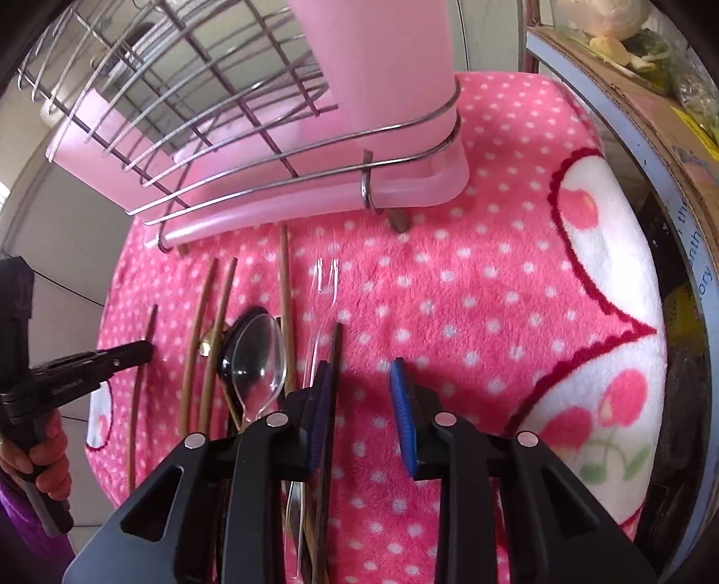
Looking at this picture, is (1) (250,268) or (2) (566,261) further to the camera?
(1) (250,268)

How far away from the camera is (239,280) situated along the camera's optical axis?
0.177 metres

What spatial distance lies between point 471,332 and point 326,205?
9.6cm

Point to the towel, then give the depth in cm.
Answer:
[472,292], 12.8 cm

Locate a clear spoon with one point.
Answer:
(260, 354)

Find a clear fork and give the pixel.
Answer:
(321, 288)

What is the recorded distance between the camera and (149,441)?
0.510 ft

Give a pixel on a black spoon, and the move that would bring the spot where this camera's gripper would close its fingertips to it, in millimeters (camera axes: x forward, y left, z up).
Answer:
(237,332), offset (30, 78, 14)

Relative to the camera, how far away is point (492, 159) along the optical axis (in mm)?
149

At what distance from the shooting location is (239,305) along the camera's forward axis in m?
0.169

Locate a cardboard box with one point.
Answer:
(651,103)

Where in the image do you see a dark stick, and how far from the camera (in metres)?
(336, 346), 0.139 metres

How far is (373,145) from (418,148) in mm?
21

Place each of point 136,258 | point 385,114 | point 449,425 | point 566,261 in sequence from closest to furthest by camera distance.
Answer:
point 449,425 < point 385,114 < point 566,261 < point 136,258

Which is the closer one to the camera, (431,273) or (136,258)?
(431,273)

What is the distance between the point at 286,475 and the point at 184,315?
0.171 meters

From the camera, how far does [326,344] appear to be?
0.141 m

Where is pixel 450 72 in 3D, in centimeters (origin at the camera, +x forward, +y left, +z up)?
(8.1, -3.7, 9.2)

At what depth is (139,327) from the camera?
0.198m

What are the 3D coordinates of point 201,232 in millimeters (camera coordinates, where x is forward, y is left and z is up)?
(167, 112, 45)

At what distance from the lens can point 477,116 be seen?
0.162 metres

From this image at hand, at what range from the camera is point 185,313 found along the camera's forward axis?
0.602 ft

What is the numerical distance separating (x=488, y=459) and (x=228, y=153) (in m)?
0.252
